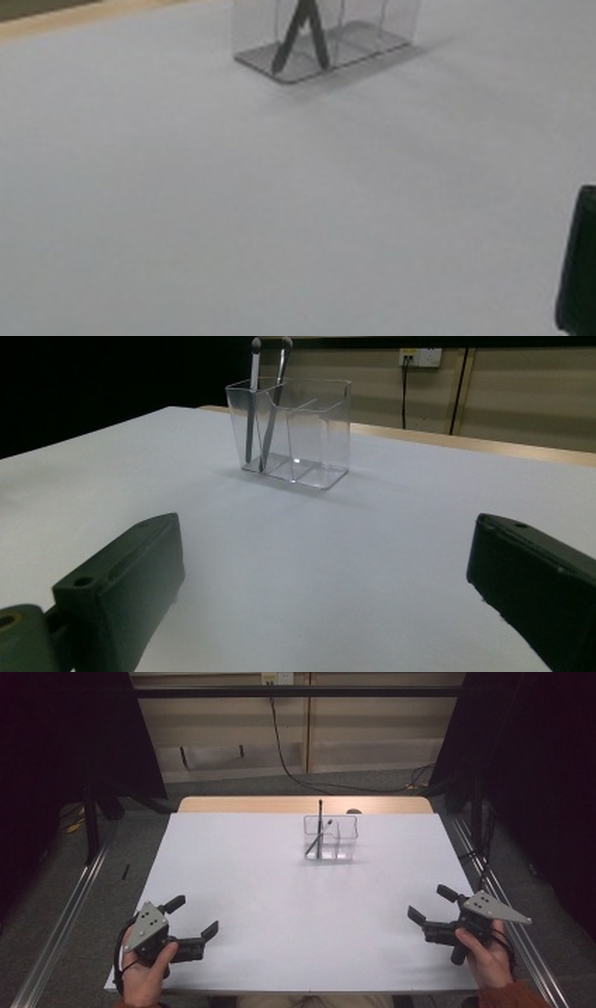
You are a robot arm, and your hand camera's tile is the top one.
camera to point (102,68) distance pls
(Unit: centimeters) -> Around 40.4 cm.
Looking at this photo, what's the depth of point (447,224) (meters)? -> Around 0.293 m.
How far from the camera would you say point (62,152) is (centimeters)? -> Around 31.2 cm.
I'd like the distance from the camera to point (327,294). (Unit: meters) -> Around 0.246 m.
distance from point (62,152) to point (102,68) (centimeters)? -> Around 10.8 cm.
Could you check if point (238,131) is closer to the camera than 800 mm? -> Yes.
